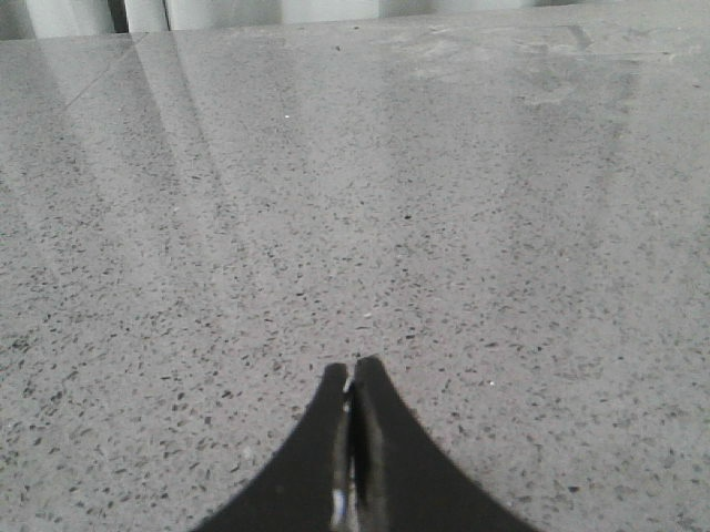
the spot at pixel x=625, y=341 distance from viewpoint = 19 cm
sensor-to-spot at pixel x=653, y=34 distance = 49 cm
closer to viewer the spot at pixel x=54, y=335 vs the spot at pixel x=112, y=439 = The spot at pixel x=112, y=439
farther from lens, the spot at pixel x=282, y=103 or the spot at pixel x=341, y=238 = The spot at pixel x=282, y=103
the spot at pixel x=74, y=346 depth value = 20 cm
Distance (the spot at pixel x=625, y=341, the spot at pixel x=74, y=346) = 20 cm
